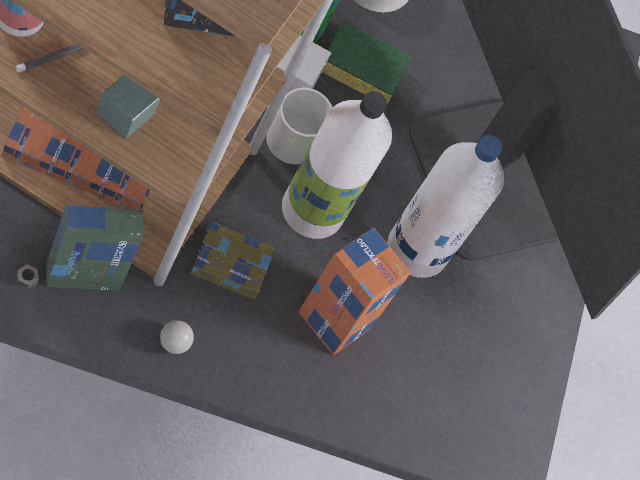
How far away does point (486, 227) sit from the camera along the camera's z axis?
117.30 inches

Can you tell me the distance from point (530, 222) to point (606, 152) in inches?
13.39

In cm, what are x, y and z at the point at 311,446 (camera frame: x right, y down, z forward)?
(-1.1, 26.7, 281.9)

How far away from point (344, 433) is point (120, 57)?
2.047ft

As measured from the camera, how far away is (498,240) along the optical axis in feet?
9.763

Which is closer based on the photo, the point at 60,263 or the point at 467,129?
the point at 60,263

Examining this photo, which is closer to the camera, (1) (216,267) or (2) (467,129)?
(1) (216,267)

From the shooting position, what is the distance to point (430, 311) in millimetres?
2917

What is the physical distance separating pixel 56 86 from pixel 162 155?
6.11 inches

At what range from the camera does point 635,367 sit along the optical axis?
3.653 metres

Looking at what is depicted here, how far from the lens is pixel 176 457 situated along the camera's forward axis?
3.388m

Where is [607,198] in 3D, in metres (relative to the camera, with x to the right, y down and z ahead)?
(0.356, -0.051, 2.698)

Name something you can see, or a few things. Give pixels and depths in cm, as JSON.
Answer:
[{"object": "pen", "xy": [48, 58], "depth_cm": 267.6}, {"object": "monitor", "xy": [562, 136], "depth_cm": 277.4}]

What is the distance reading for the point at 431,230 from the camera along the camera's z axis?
2813 millimetres

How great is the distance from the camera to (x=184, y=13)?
2.481 metres

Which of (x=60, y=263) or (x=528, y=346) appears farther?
(x=528, y=346)

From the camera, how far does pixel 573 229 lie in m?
2.800

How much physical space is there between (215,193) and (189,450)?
2.091 feet
